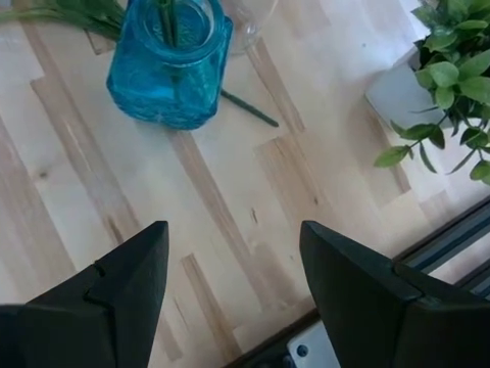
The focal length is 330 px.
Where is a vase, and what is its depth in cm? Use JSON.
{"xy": [164, 81], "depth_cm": 19.2}
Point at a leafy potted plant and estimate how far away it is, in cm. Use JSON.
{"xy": [477, 75], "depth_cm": 20.9}
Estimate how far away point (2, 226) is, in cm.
25.4
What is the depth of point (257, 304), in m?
0.286
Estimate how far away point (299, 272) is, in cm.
29.6
